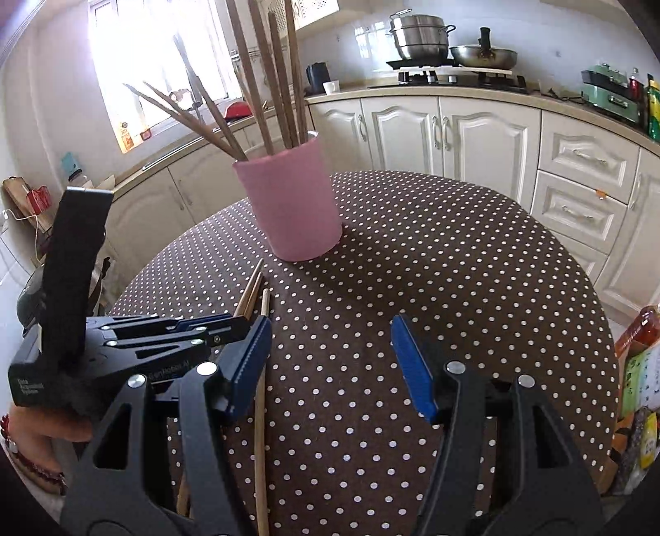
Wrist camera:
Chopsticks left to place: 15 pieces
How much farther away does the chopsticks @ (251, 292) sit than point (324, 375)? Use mm. Roughly is fine. Just the number. 73
Quick one: depth of point (494, 306)? Use mm. Roughly is fine. Just the number. 154
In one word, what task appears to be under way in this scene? Tidying
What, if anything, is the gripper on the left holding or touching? Thin wooden sticks, apparently chopsticks
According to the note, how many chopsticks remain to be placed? 15 pieces
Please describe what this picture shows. The picture shows a kitchen in which dark gripper devices are positioned over a round table with a brown polka-dot covering, where a pink cup holds several wooden sticks and more sticks lie nearby.
Tell me how far into the scene point (384, 49) sits, measured from the camera. Use mm. Roughly is fine. Just the number. 1169
Point (337, 273) is how far from the camera? Use mm. Roughly is fine. Just the number. 221
